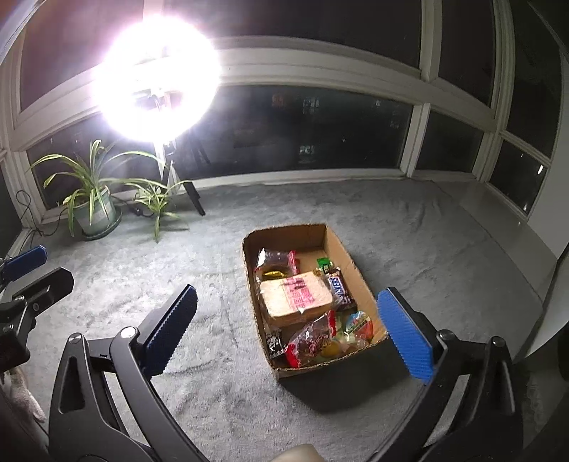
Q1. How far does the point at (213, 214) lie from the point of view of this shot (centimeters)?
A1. The camera is 55.4 cm from the point at (213, 214).

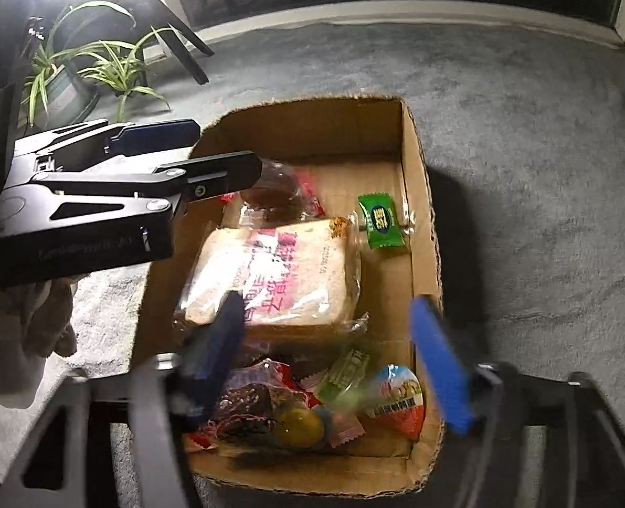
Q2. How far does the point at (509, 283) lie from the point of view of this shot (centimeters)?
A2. The camera is 20.6 cm from the point at (509, 283).

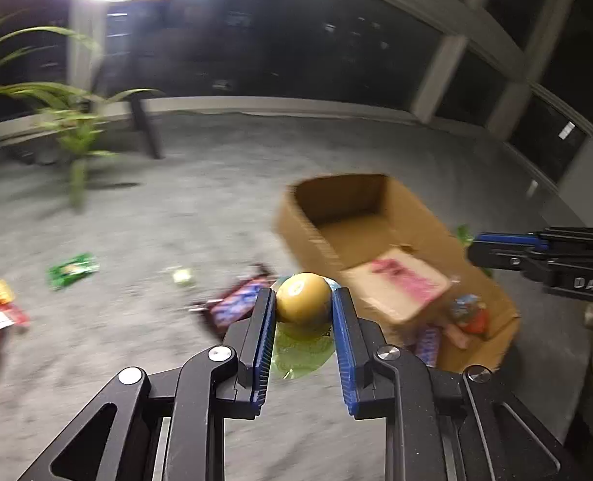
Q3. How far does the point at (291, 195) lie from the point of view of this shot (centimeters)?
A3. The camera is 29.2 cm from the point at (291, 195).

